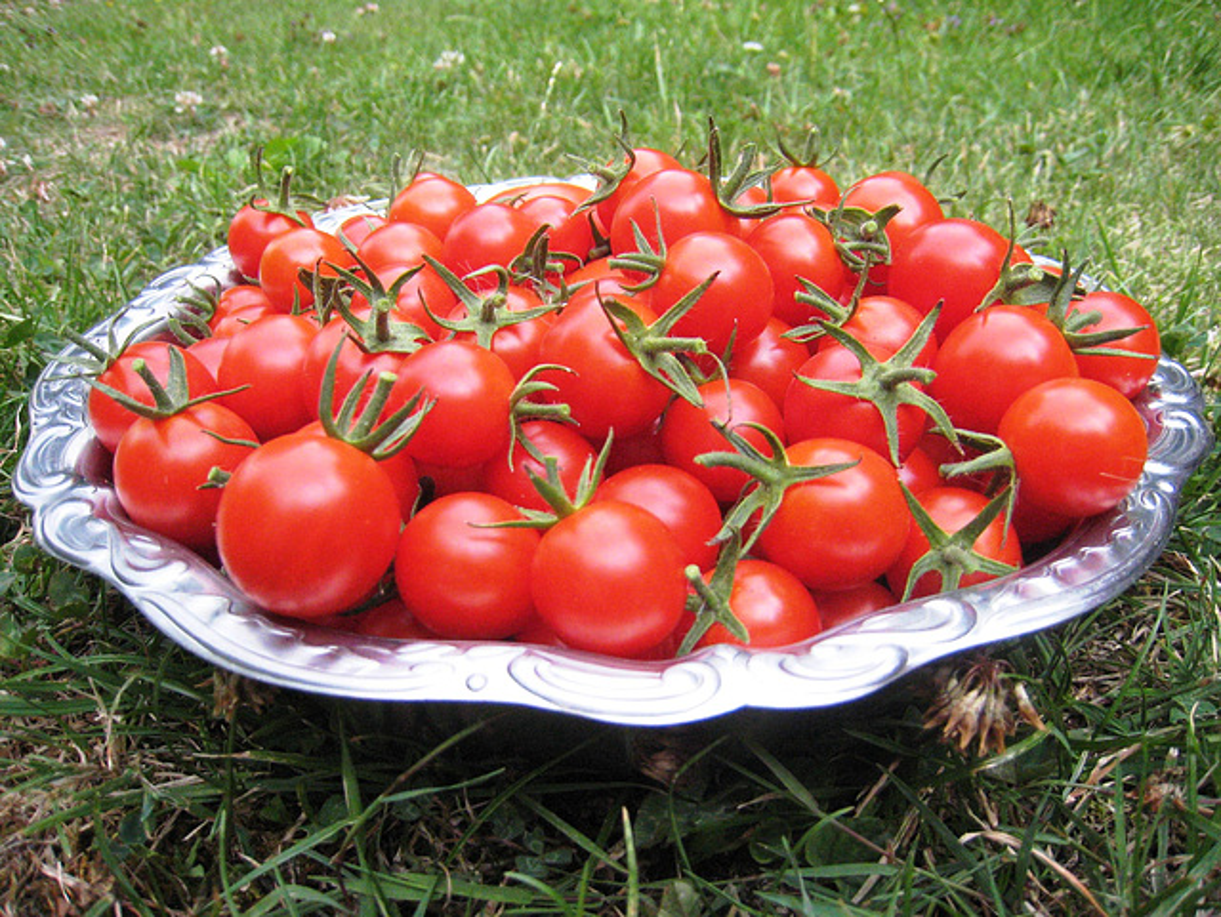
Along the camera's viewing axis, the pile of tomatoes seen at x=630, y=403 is 10.3 in out.
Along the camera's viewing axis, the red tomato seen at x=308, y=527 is 9.0 in out.
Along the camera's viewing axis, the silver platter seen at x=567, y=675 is 8.5 in out.
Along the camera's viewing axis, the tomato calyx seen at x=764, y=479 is 9.9 in out.
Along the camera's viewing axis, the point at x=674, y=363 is 10.3 in out.
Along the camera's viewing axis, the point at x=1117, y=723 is 10.9 in out.
